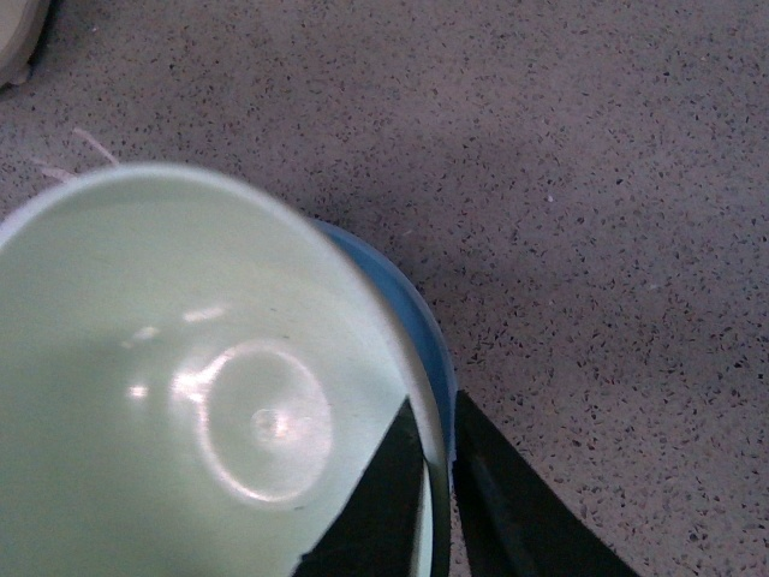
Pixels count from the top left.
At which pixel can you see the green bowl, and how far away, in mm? <182, 397>, 153 mm
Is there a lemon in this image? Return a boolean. false
